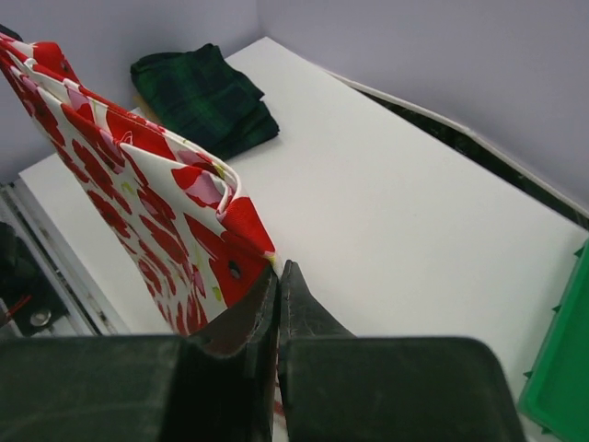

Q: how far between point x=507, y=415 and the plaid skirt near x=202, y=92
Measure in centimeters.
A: 76.5
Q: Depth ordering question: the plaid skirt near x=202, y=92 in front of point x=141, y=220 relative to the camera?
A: No
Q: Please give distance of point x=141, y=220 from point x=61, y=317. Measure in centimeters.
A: 46.5
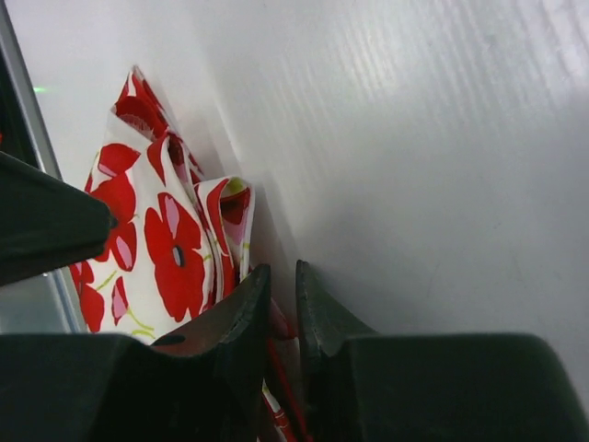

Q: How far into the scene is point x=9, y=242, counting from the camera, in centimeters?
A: 7.0
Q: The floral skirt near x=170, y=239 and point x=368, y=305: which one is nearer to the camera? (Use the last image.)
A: point x=368, y=305
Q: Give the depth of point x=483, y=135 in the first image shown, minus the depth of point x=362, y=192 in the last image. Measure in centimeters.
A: 64.5
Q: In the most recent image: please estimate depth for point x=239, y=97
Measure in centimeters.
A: 14.4
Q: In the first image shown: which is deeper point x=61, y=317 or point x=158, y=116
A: point x=158, y=116
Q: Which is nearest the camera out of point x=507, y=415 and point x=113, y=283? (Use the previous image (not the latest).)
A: point x=507, y=415
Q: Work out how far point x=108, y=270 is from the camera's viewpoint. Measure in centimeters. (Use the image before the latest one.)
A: 61.4
